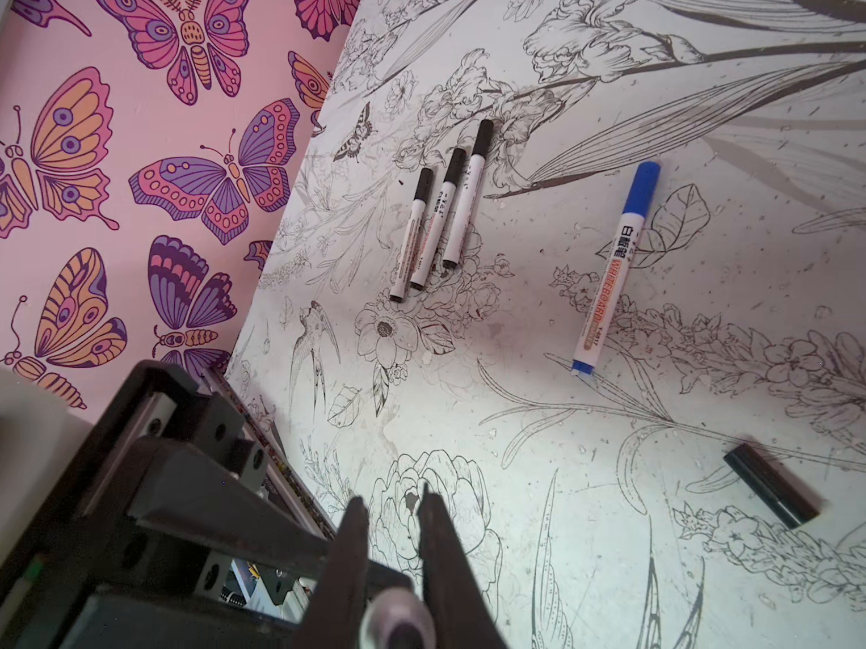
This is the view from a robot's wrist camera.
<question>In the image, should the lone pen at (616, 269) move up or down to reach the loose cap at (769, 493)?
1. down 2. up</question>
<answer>1</answer>
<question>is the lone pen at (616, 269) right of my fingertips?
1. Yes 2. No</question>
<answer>1</answer>
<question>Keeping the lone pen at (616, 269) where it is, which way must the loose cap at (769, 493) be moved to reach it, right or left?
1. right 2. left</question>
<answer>2</answer>
